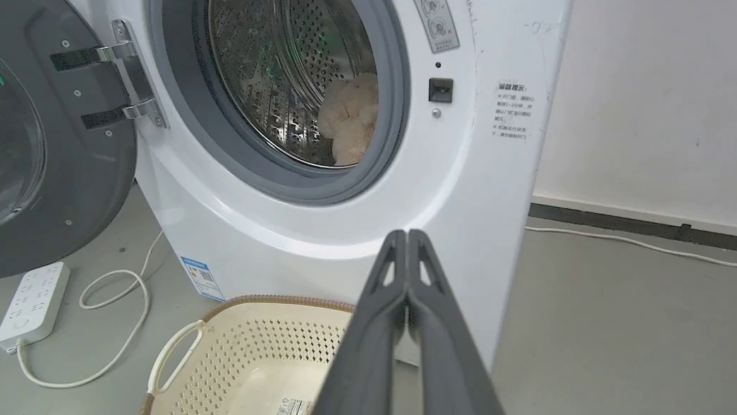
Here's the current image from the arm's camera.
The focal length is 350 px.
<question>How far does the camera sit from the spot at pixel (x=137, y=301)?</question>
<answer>80.9 centimetres.</answer>
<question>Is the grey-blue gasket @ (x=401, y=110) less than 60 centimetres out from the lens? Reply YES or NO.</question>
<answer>YES.</answer>
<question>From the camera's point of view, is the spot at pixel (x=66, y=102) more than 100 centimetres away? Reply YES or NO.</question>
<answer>NO.</answer>
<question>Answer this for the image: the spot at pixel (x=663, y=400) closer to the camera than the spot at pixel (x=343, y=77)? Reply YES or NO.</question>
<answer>YES.</answer>
